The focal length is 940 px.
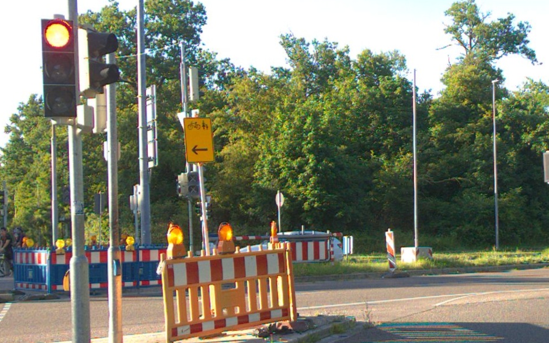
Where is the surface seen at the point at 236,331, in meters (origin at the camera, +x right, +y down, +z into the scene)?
(-0.51, 2.06, 12.76)

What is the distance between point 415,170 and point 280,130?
11.1 m

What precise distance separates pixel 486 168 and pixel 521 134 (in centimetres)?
526

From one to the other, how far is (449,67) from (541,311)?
55.0 meters

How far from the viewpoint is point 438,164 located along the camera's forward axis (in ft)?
206

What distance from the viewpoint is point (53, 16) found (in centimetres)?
832

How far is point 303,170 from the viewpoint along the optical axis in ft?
185

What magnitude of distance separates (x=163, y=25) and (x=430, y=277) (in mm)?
55706

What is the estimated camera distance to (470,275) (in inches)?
1053

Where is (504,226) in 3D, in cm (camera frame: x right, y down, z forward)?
(1469, 335, 5931)

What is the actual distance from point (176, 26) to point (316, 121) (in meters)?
20.7

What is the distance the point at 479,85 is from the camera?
6815 cm

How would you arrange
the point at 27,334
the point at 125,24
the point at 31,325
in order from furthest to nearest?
1. the point at 125,24
2. the point at 31,325
3. the point at 27,334

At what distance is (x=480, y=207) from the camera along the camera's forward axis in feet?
194

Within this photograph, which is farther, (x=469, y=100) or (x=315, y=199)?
(x=469, y=100)

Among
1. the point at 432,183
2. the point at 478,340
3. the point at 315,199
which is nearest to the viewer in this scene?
the point at 478,340

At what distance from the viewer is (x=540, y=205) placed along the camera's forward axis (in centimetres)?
6476

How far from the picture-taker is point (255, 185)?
56326 mm

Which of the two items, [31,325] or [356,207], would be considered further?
[356,207]

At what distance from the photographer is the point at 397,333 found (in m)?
12.7

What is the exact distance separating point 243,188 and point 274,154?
3.54 metres

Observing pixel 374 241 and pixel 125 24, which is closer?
pixel 374 241

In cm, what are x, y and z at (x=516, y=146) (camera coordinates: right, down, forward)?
(1675, -168, 6449)
